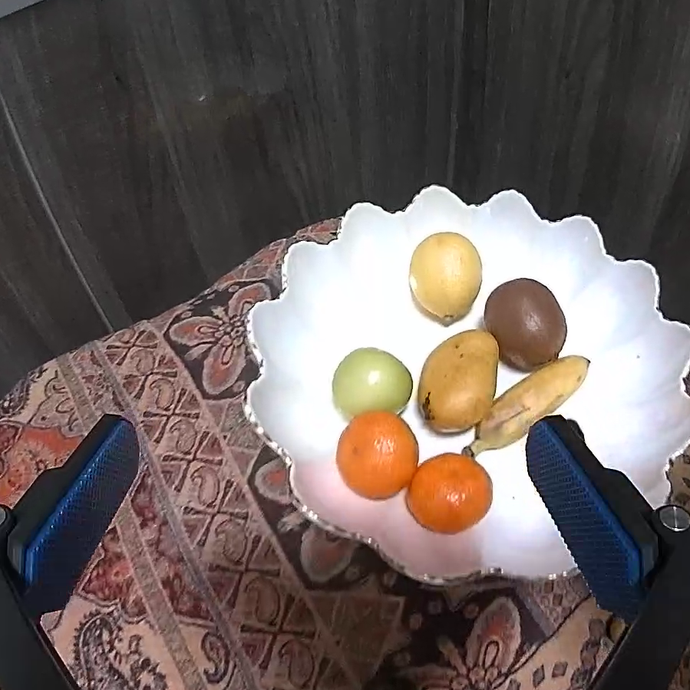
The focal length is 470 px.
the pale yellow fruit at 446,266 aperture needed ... 52 mm
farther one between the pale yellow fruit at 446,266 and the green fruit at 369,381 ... the pale yellow fruit
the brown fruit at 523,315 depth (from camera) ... 289 mm
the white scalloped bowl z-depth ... 336 mm
